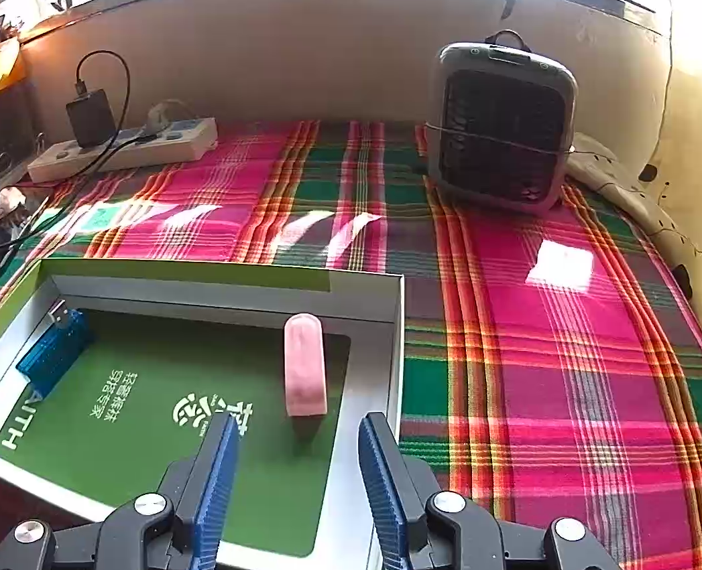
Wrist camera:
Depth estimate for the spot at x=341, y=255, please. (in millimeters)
The spot at x=341, y=255 sits about 283 mm away.

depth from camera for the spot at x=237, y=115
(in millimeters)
About 500 mm from the camera.

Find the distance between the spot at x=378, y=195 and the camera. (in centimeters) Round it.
Maybe 35 cm.

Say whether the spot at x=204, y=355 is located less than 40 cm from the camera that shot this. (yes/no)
Yes.

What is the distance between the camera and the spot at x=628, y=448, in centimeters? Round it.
About 17 cm.

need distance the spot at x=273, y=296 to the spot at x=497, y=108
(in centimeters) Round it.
My estimate is 22 cm.

